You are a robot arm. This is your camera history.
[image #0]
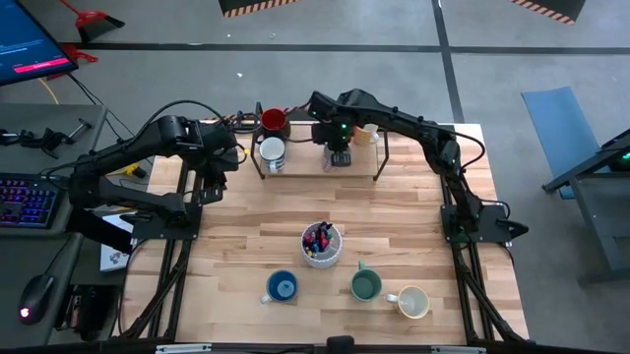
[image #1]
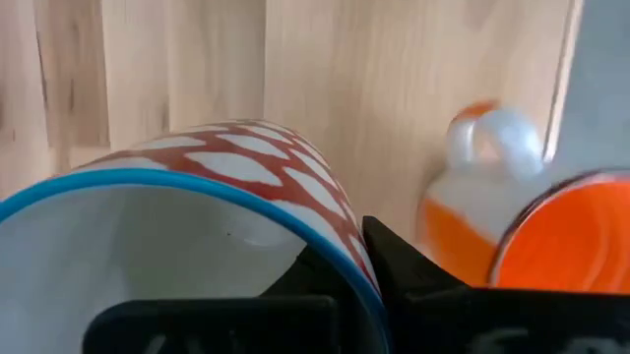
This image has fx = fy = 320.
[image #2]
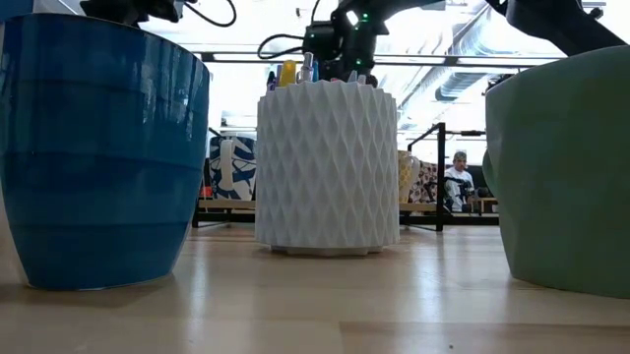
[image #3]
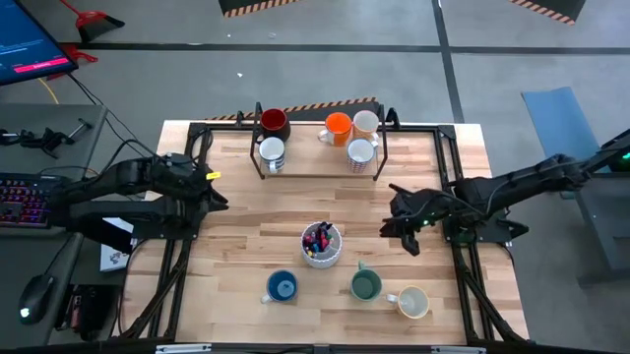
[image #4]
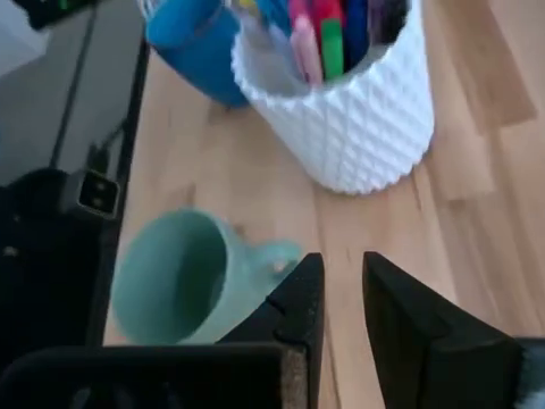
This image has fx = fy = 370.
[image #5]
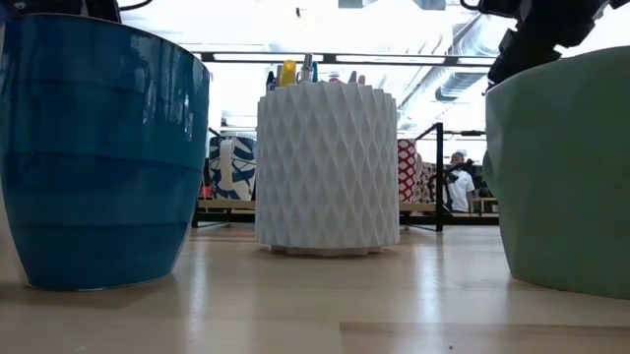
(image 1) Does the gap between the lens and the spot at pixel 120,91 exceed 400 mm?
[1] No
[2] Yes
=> 1
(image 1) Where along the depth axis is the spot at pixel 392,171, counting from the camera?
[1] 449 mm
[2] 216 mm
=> 2
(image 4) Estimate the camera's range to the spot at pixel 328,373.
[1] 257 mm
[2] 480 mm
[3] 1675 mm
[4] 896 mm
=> 1
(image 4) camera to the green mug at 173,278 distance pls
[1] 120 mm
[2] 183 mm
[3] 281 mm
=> 3
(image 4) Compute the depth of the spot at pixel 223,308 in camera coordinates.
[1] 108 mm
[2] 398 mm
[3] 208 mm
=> 3
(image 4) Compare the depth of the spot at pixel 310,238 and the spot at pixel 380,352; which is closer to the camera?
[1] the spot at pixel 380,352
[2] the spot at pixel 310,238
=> 1
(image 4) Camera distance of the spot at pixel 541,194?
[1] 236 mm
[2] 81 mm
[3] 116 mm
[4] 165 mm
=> 1
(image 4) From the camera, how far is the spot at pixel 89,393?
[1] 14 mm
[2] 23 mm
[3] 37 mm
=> 3
